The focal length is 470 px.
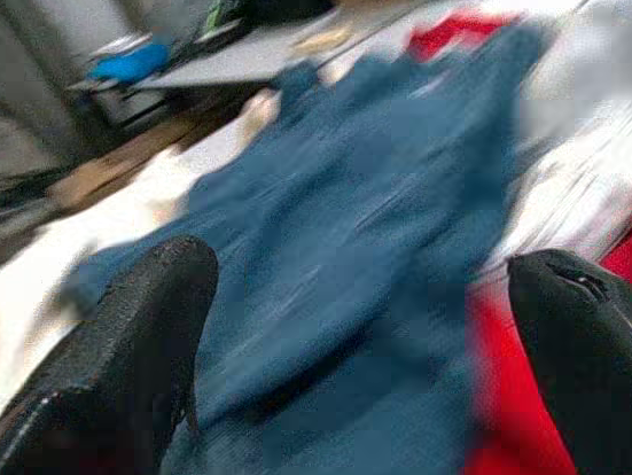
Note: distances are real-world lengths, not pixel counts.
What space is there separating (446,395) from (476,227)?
95 mm

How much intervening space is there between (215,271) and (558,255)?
0.071 m

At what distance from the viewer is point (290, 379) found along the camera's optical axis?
13.9 centimetres

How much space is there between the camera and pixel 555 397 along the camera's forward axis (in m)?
0.084

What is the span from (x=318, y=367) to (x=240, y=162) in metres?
0.223

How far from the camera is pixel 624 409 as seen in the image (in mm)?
65

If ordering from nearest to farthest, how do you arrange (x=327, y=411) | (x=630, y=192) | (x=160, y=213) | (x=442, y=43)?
(x=327, y=411) < (x=630, y=192) < (x=160, y=213) < (x=442, y=43)

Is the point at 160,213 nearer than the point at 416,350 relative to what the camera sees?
No

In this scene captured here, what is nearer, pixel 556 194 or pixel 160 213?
pixel 556 194

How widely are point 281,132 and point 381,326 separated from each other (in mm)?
217

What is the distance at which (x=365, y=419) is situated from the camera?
140 millimetres

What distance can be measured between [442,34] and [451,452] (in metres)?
0.509

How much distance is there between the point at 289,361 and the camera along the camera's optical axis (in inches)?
5.43

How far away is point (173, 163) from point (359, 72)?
12.47 inches

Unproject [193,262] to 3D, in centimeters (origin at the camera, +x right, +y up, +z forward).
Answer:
(-2.4, -0.5, 9.1)

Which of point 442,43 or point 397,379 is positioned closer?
point 397,379

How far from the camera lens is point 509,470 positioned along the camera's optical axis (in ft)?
0.465

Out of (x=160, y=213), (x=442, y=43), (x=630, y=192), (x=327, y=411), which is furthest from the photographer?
(x=442, y=43)

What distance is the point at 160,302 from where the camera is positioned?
7.4cm

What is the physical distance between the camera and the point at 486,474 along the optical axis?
0.474 feet

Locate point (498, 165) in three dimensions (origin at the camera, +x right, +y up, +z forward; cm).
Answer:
(9.8, 3.9, 24.8)

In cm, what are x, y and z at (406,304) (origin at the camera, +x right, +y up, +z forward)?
(3.3, -2.5, 16.9)

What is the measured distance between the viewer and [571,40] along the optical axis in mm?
258
